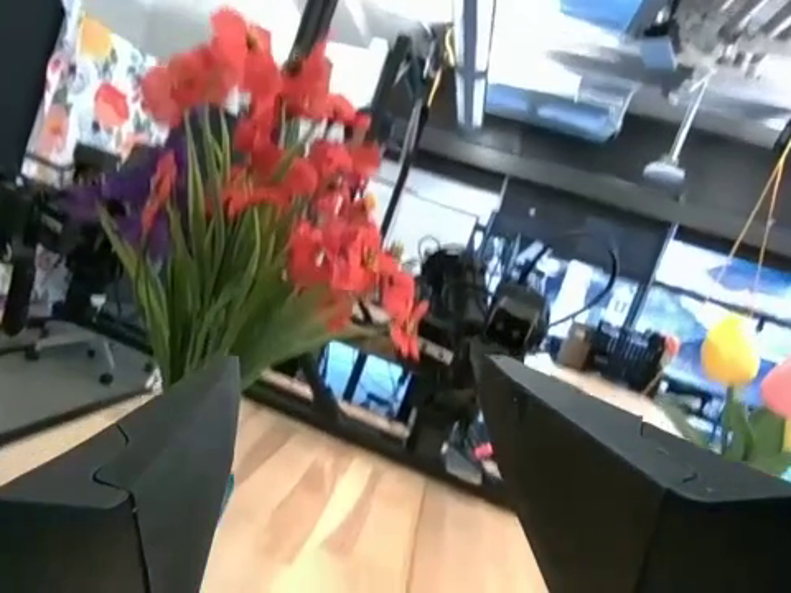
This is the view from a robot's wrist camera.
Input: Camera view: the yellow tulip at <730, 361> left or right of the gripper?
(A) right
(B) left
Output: A
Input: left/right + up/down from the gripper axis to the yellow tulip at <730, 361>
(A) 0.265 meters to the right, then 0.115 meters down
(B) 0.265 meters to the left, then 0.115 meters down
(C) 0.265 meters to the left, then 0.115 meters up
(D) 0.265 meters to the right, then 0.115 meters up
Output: A
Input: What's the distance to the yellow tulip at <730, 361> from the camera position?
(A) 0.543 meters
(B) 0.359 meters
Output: B
